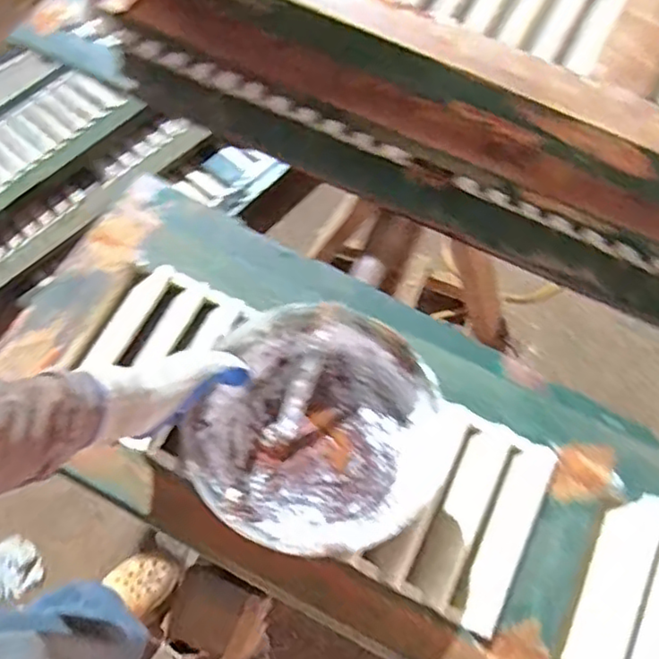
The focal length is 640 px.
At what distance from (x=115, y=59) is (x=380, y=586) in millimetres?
743

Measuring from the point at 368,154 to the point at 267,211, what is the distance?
0.729m

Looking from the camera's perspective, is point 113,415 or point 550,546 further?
point 550,546

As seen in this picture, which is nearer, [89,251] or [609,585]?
[609,585]

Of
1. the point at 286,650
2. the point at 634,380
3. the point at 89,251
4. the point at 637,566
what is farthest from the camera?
the point at 634,380

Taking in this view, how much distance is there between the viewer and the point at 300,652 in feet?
3.924

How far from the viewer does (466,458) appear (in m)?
0.612

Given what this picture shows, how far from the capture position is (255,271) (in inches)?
28.60

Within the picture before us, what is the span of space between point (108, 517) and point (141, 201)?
2.487 ft

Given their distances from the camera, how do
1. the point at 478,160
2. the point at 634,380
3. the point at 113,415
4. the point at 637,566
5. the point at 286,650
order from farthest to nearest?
the point at 634,380 → the point at 286,650 → the point at 478,160 → the point at 637,566 → the point at 113,415

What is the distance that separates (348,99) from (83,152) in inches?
35.11

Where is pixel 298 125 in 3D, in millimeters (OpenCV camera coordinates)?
(-40, -266, 836)

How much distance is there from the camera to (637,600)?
0.555 meters

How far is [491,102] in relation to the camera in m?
0.718

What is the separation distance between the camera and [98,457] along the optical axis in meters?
0.586

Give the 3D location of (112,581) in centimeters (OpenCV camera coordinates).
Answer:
(-39.7, 46.1, 117.2)

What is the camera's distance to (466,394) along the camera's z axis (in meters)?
0.626

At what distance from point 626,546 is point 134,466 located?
0.452 metres

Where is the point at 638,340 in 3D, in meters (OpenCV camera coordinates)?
(0.674, 0.024, 1.398)

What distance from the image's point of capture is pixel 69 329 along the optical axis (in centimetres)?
65.2

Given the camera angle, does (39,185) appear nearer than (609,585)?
No

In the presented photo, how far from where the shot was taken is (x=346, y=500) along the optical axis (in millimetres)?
561

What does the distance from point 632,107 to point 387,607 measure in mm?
528
